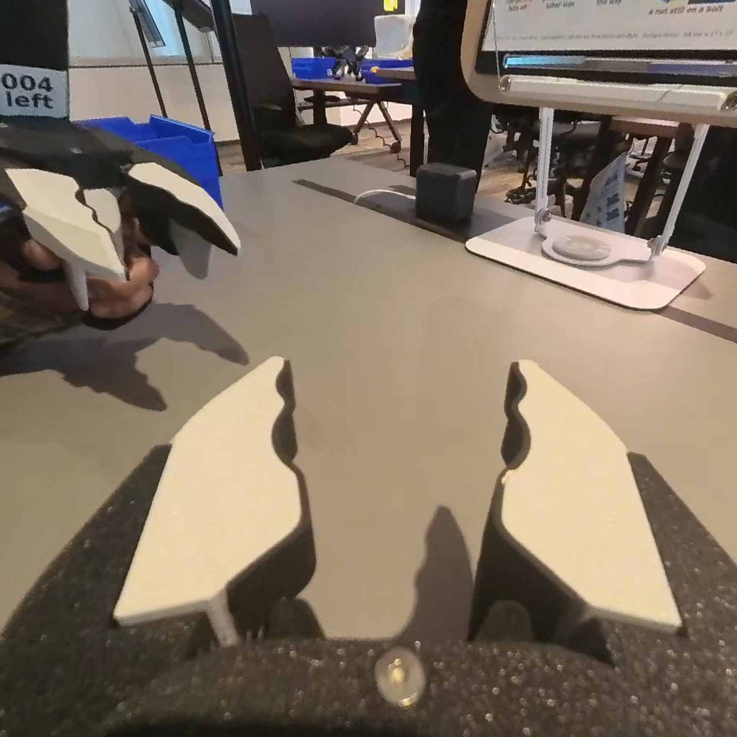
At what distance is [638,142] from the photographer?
387.5cm

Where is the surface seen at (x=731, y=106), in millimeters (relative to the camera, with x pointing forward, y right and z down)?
(284, 262, -186)

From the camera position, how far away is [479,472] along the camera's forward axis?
0.227m

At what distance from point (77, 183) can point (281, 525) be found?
0.254 meters

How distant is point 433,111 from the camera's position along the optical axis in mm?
1543

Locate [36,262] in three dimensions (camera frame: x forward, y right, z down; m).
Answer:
(0.252, -0.183, -0.057)

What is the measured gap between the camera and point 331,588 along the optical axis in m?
0.181

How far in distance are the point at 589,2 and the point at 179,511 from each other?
46.8 centimetres

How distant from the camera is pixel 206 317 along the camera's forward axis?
0.382m

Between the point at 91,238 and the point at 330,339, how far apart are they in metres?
0.172

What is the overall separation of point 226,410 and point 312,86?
9.973 feet

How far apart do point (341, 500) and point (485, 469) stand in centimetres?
8.3

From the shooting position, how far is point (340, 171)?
2.626 feet

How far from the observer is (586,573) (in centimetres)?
6.0

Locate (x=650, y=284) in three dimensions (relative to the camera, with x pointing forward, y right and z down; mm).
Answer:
(391, 283, -81)

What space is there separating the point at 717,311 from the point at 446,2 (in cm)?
142.0

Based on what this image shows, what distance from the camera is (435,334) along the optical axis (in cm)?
34.3

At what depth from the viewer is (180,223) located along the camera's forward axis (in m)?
0.264
